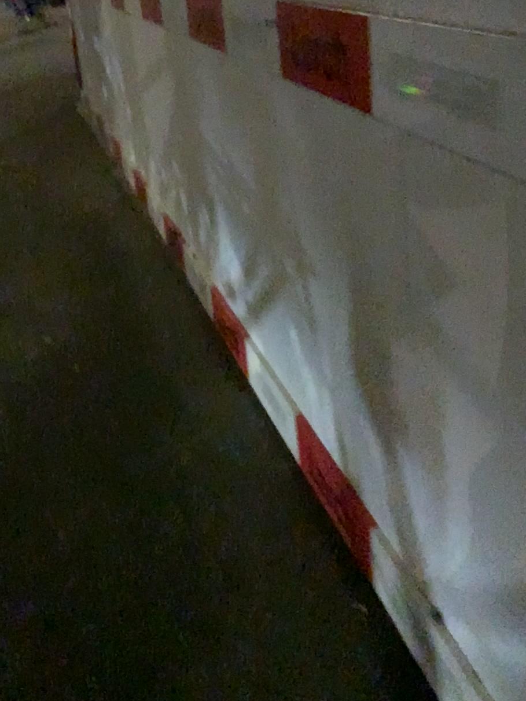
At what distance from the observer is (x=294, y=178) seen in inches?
78.0

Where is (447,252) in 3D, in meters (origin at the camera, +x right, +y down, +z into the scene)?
(0.25, -0.13, 1.28)

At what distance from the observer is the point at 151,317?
3353 millimetres

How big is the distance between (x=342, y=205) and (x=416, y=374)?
14.9 inches

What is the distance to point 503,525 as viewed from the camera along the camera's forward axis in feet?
4.14

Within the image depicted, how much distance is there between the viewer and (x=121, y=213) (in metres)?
4.68

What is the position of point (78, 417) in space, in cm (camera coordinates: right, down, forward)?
(-54, 20, 270)

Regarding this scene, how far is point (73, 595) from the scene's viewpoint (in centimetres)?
200

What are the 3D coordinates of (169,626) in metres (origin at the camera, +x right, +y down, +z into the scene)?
(-0.19, 0.55, 1.89)

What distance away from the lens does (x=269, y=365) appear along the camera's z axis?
8.13 ft

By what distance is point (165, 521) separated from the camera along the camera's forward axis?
221cm

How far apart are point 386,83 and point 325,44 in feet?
0.95

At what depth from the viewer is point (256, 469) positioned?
7.80ft

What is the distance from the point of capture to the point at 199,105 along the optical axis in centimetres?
284

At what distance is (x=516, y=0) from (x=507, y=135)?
139 mm

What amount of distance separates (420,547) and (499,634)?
31cm

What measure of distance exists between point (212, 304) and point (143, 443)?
698 mm
